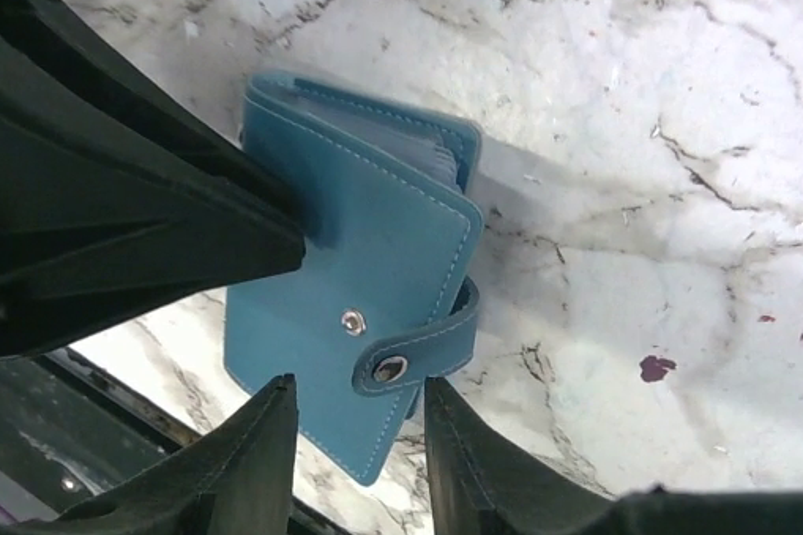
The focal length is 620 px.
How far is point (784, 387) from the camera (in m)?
0.15
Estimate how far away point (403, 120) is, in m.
0.17
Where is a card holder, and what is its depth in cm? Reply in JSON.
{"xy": [376, 313], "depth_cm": 17.5}
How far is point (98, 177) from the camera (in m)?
0.12
